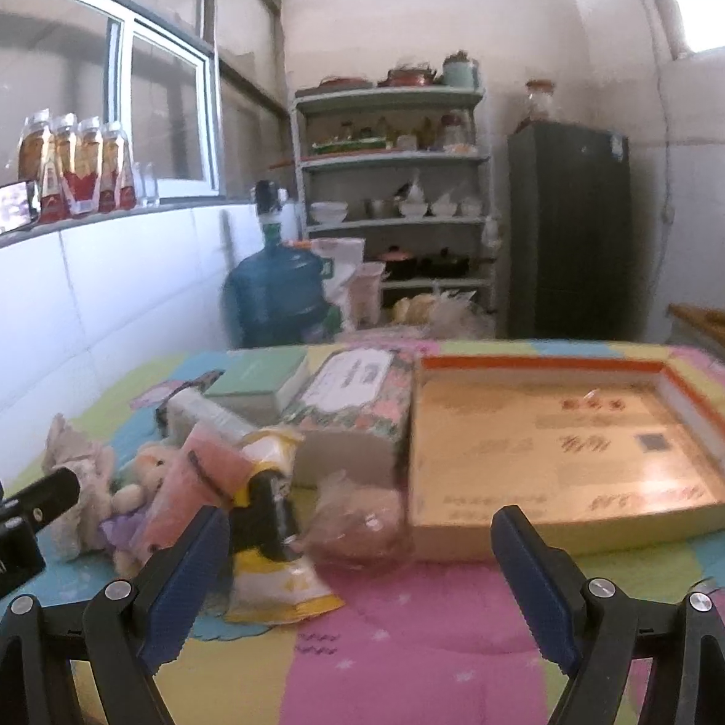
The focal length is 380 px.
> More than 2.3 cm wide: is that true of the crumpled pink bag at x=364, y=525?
Yes.
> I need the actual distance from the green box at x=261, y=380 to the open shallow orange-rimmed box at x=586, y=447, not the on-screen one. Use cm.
26.9 cm.
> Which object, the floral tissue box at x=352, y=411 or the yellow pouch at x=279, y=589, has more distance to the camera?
The floral tissue box.
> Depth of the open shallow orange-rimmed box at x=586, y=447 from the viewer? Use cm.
27.4 cm.
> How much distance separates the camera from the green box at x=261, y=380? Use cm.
28.7 cm.
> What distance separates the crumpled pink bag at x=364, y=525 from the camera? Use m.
0.191 m.
